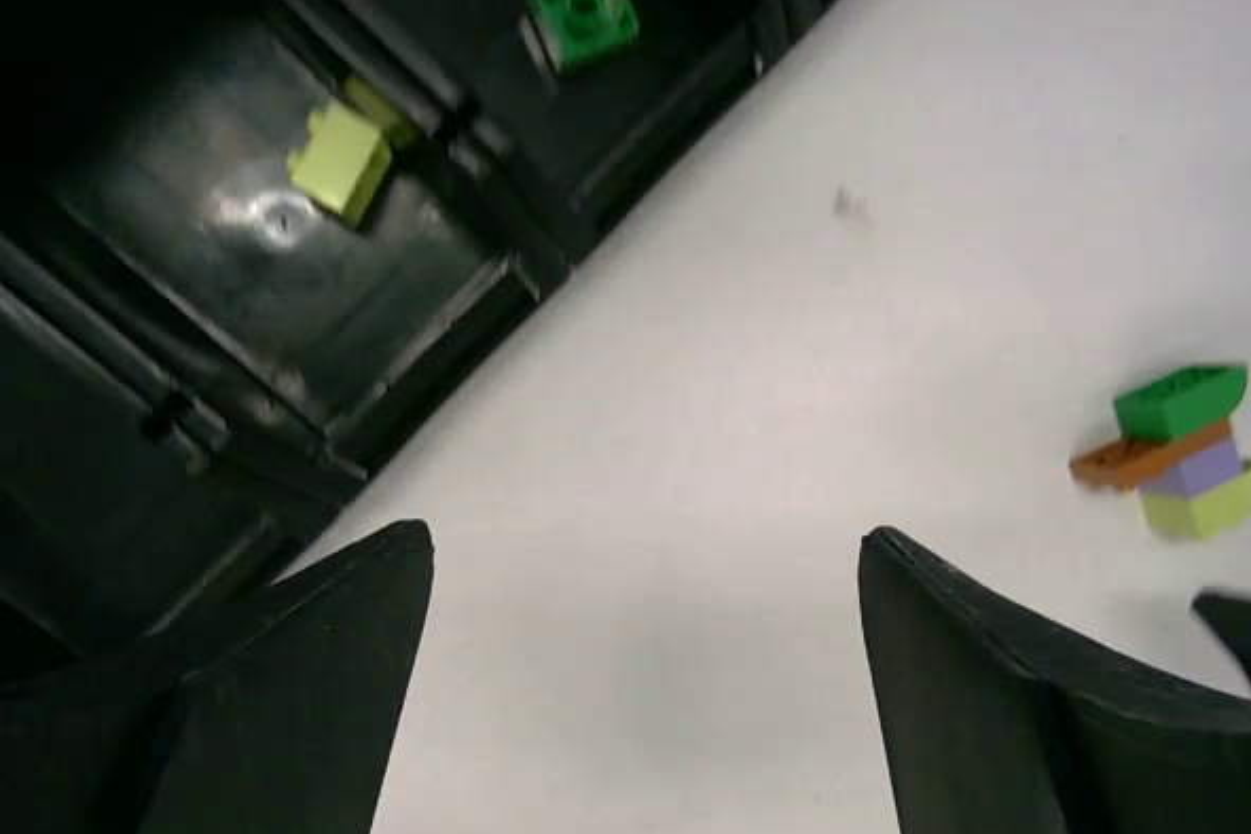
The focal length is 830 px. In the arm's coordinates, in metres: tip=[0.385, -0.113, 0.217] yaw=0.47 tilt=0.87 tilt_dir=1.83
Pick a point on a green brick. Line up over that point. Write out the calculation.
Green brick: pixel (1188, 401)
Where the gripper would land: (541, 471)
Error right in the image ≈ 0.280 m
Error up in the image ≈ 0.030 m
Image right, in the arm's axes = (cos(yaw), sin(yaw)) = (cos(0.47), sin(0.47)) = (0.892, 0.453)
Image up, in the arm's axes = (-sin(yaw), cos(yaw)) = (-0.453, 0.892)
Move = error right · image right + error up · image up = 0.280 · (0.892, 0.453) + 0.030 · (-0.453, 0.892) = (0.236, 0.154) m
Target = tip + move = (0.385, -0.113) + (0.236, 0.154) = (0.621, 0.041) m
Distance to move = √(0.236² + 0.154²) = 0.282 m
Lined up already (within 0.02 m)? 0.282 ≥ 0.02, so no
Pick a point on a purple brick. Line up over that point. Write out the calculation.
Purple brick: pixel (1211, 466)
Where the gripper would land: (541, 471)
Error right in the image ≈ 0.294 m
Error up in the image ≈ 0.001 m
Image right, in the arm's axes = (cos(yaw), sin(yaw)) = (cos(0.47), sin(0.47)) = (0.892, 0.453)
Image up, in the arm's axes = (-sin(yaw), cos(yaw)) = (-0.453, 0.892)
Move = error right · image right + error up · image up = 0.294 · (0.892, 0.453) + 0.001 · (-0.453, 0.892) = (0.262, 0.134) m
Target = tip + move = (0.385, -0.113) + (0.262, 0.134) = (0.647, 0.021) m
Distance to move = √(0.262² + 0.134²) = 0.294 m
Lined up already (within 0.02 m)? 0.294 ≥ 0.02, so no
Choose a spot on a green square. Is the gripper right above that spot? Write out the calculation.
Green square: pixel (585, 20)
Where the gripper would land: (541, 471)
Error right in the image ≈ 0.013 m
Error up in the image ≈ 0.167 m
Image right, in the arm's axes = (cos(yaw), sin(yaw)) = (cos(0.47), sin(0.47)) = (0.892, 0.453)
Image up, in the arm's axes = (-sin(yaw), cos(yaw)) = (-0.453, 0.892)
Move = error right · image right + error up · image up = 0.013 · (0.892, 0.453) + 0.167 · (-0.453, 0.892) = (-0.064, 0.155) m
Target = tip + move = (0.385, -0.113) + (-0.064, 0.155) = (0.321, 0.042) m
Distance to move = √((-0.064)² + 0.155²) = 0.168 m
Lined up (within 0.02 m)? 0.168 ≥ 0.02, so no
